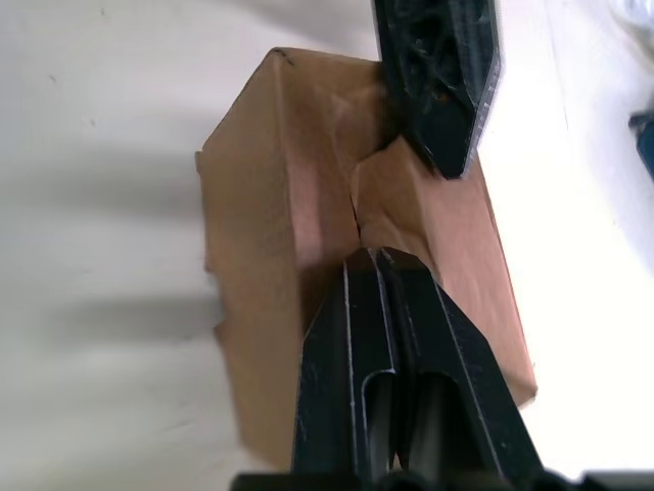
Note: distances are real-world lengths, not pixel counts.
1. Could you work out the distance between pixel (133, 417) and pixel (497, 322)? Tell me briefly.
approx 4.1 in
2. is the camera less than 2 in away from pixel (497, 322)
No.
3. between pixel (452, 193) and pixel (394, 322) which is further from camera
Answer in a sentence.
My answer is pixel (452, 193).
